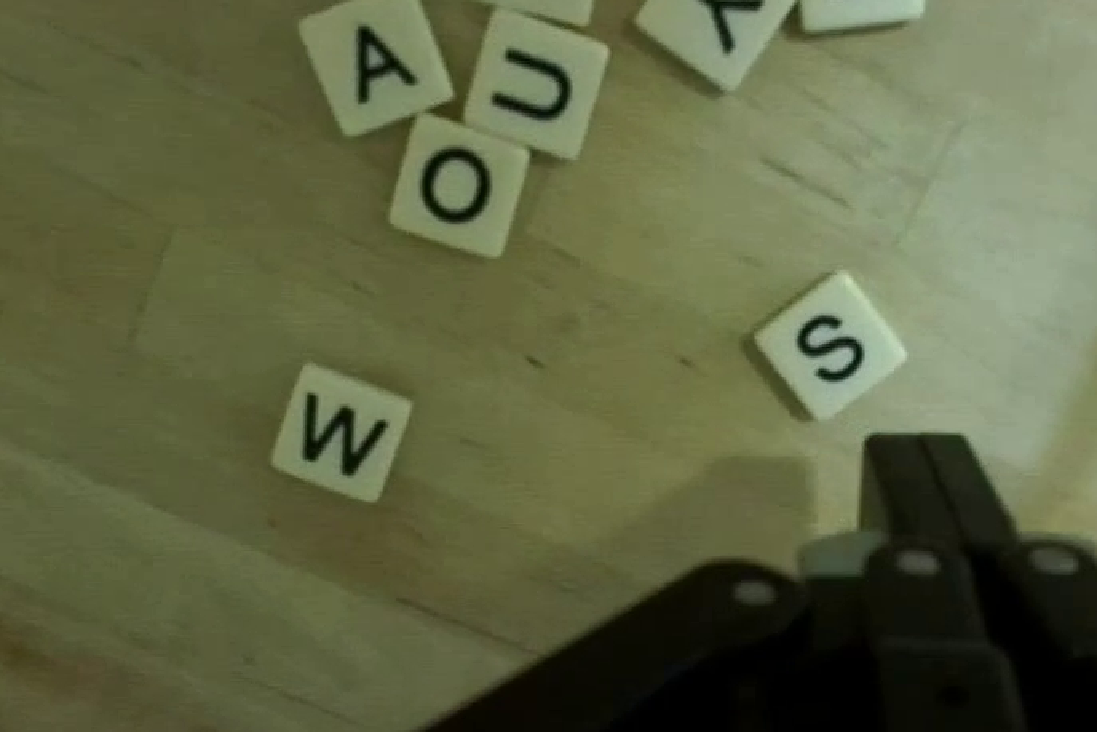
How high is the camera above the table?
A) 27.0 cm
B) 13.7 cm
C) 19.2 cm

C

